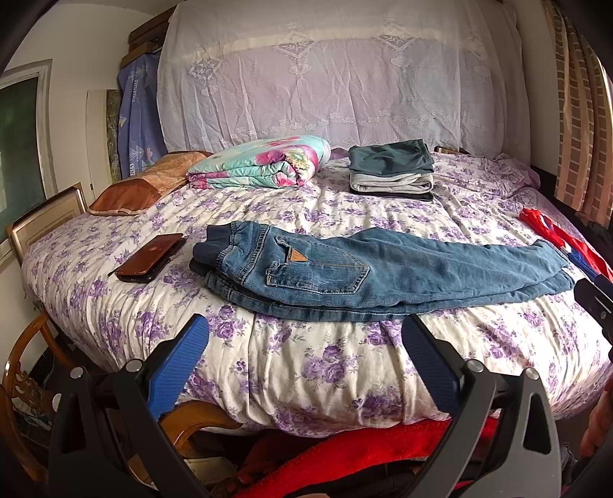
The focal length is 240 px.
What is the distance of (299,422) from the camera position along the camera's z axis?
21.8 cm

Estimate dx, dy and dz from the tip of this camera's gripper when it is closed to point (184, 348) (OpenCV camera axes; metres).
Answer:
(-0.050, 0.006, -0.047)

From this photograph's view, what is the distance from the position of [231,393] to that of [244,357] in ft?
0.148

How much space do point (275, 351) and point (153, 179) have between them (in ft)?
2.507

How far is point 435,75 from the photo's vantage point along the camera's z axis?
2.196ft

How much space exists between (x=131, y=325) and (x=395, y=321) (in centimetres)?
33.1

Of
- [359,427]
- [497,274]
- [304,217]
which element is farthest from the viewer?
[304,217]

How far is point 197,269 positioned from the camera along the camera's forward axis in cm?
28.7

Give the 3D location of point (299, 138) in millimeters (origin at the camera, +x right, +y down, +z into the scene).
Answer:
(-21, -468, 896)

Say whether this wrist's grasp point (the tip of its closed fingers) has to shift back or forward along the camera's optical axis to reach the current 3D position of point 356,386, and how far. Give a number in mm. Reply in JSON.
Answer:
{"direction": "forward", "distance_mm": 67}

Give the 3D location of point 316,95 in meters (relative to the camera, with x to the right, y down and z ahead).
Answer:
(0.052, -0.685, 0.875)

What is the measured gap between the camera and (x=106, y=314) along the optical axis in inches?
9.71

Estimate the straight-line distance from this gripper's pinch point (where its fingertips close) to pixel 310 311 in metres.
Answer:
0.129

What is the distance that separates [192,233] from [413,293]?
1.396 feet

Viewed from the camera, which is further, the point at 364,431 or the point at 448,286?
the point at 448,286

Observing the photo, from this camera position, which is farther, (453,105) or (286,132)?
(286,132)

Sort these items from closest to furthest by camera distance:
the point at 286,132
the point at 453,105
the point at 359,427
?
1. the point at 359,427
2. the point at 453,105
3. the point at 286,132

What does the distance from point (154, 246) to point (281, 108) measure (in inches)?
33.78

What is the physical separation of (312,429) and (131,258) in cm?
39.5

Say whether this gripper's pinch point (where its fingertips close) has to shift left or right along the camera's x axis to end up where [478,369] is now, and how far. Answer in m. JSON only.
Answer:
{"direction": "right", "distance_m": 0.062}

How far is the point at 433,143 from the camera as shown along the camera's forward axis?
819 millimetres

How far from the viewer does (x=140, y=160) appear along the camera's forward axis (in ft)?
3.884

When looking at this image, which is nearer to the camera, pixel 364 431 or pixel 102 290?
pixel 364 431

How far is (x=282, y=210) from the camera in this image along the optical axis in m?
0.516

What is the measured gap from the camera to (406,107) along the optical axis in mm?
787

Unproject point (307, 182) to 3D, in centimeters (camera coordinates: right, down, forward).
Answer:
(0.9, -21.2, 70.7)

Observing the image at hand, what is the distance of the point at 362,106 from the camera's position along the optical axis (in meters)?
0.859
